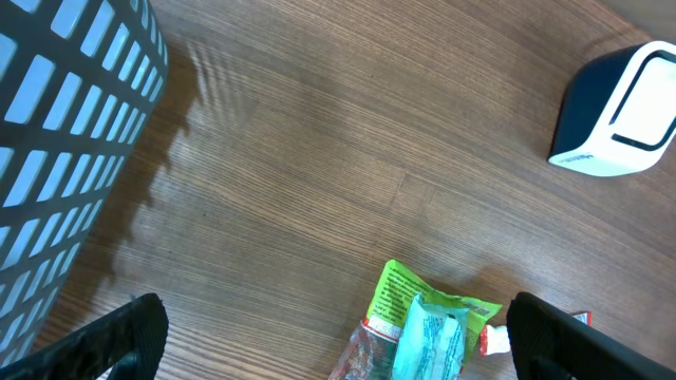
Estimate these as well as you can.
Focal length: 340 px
farther from camera: the surface at (517, 87) than the surface at (111, 214)?
Yes.

